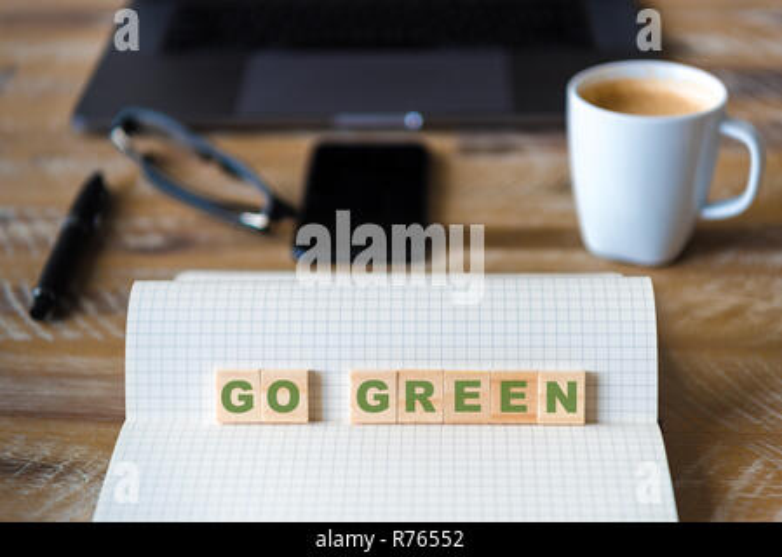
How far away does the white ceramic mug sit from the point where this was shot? about 67.0 centimeters
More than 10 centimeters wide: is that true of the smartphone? no
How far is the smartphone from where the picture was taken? about 74.0 centimeters
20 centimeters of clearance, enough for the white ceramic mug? yes
